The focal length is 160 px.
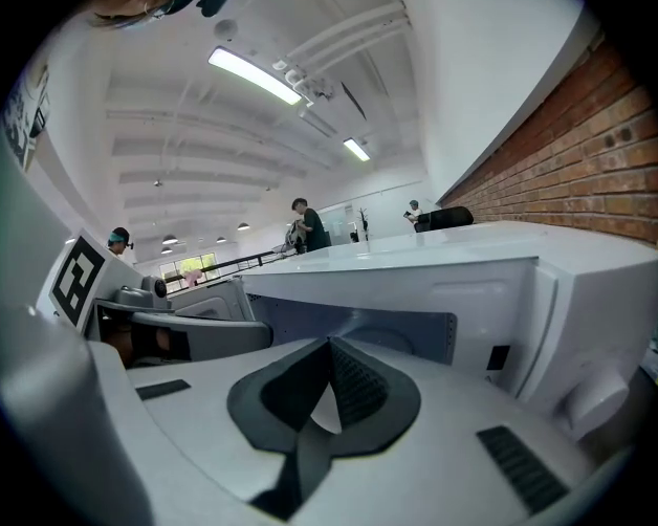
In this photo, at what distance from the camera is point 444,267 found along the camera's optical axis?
77 millimetres

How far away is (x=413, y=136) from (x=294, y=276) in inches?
175.61

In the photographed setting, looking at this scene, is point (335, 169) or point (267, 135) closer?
point (267, 135)

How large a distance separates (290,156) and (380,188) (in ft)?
8.621

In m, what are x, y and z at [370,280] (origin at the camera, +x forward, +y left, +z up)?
(0.108, -0.029, -0.012)

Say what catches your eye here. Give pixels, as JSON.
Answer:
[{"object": "knob", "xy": [590, 402]}]

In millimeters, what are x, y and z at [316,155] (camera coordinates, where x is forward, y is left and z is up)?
(3787, 331, 2916)

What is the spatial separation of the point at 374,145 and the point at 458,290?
170.70 inches

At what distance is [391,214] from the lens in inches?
161.16

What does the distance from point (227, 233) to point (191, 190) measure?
6.359ft

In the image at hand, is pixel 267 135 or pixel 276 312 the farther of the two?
pixel 267 135

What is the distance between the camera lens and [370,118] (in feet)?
7.041

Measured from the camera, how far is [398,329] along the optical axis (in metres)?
0.325

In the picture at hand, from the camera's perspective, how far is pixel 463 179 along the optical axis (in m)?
1.280

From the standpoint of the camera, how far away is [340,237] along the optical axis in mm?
5109

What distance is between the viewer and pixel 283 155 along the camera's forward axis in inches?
140.44

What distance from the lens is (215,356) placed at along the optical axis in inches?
3.29

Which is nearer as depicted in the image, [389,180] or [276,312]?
[276,312]
